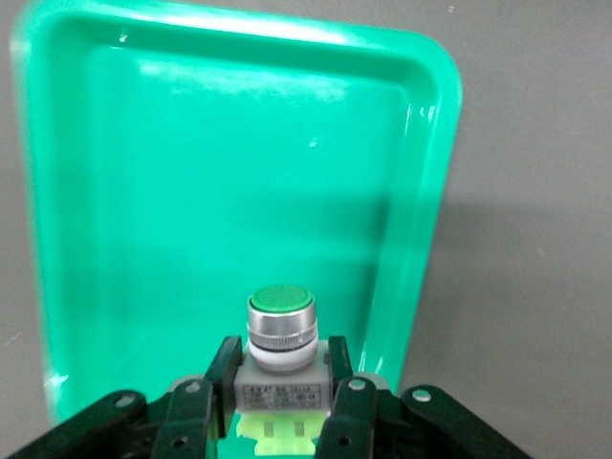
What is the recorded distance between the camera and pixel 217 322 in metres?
0.291

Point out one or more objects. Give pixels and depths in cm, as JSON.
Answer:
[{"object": "green button", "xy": [280, 330], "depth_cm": 13.8}]

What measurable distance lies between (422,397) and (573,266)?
0.224 meters

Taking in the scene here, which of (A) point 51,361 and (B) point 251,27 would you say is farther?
(A) point 51,361

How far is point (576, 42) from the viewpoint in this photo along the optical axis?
22.5 cm

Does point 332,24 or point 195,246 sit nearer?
point 332,24

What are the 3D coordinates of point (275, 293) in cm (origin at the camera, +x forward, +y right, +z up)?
(15.6, -1.4, -2.5)

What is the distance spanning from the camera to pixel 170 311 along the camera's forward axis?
290 millimetres

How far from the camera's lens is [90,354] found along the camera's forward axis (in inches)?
11.66

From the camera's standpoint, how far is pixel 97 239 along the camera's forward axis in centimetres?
27.5

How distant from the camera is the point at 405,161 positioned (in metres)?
0.241

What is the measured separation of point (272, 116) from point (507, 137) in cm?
15.6

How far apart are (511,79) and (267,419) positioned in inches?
9.44

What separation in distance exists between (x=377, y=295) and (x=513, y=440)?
183mm

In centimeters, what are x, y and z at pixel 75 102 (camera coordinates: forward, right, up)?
(24.2, -15.4, 8.6)

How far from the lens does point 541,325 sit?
0.918 ft

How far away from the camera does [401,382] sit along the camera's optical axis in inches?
11.81

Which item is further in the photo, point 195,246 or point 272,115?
point 195,246
